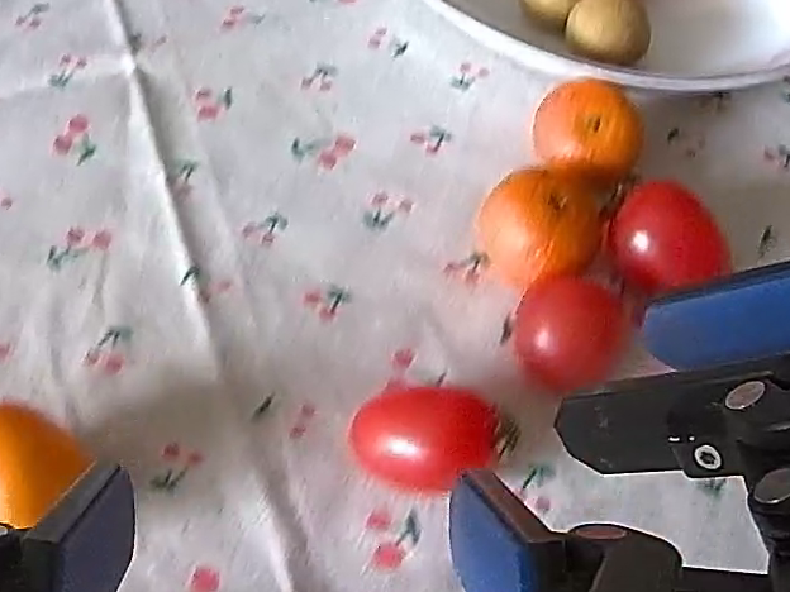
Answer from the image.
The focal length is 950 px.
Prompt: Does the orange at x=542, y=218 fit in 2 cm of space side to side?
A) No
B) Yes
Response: A

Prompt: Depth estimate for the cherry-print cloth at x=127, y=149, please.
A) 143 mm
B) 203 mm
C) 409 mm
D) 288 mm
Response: D

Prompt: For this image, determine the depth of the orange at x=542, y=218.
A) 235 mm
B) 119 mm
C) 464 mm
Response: A

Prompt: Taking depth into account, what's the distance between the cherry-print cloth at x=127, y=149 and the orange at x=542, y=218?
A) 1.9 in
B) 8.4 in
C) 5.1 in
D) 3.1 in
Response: C

